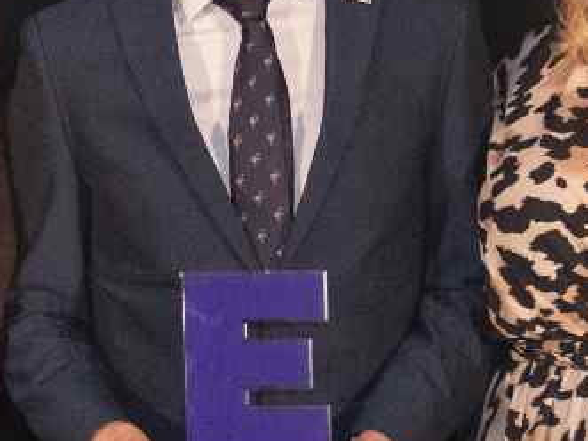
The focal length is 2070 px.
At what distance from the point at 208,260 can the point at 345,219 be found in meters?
0.16

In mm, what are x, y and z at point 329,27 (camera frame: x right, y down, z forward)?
(41, -229, 2494)

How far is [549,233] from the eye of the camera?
2477mm

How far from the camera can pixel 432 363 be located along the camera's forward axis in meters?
2.47

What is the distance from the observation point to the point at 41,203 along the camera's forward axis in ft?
8.12

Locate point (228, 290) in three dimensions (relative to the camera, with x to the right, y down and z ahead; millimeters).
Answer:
(-72, 75, 2258)

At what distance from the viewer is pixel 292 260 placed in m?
2.43

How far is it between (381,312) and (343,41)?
32cm

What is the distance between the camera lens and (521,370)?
2605mm

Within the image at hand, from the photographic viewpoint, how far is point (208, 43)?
8.37 ft

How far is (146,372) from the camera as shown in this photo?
247cm

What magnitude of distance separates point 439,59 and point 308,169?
0.71 feet

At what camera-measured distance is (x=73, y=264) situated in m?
2.47

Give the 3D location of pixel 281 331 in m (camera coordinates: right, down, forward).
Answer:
(-0.02, 0.12, 2.27)

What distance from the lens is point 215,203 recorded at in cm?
241

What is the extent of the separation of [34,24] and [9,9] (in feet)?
1.81
